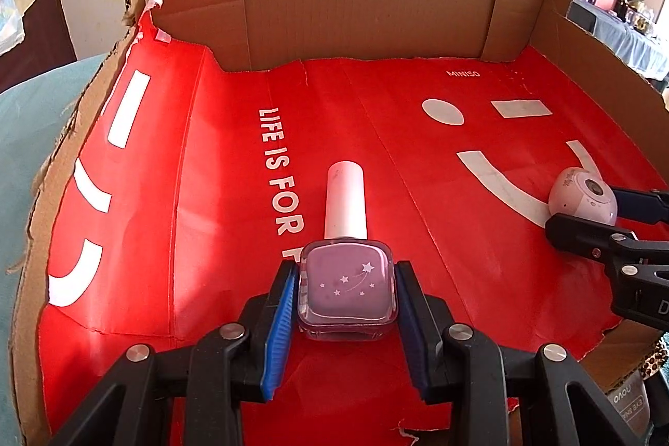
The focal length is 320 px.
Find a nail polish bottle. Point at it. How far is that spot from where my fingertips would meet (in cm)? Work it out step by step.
Where the fingertips would meet: at (343, 272), depth ≈ 13.1 cm
Nail polish bottle: at (346, 291), depth ≈ 10.4 cm
Forward = object depth − fingertip depth = 10.4 − 13.1 = -2.7 cm
Right of the fingertips ≈ 0.1 cm
Down from the fingertips ≈ 0.0 cm
Straight-line distance = √(forward² + right² + down²) = √((-2.7)² + 0.1² + 0.0²) = 2.7 cm
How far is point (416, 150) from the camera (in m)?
0.182
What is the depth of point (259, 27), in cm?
20.7
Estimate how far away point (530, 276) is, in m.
0.133
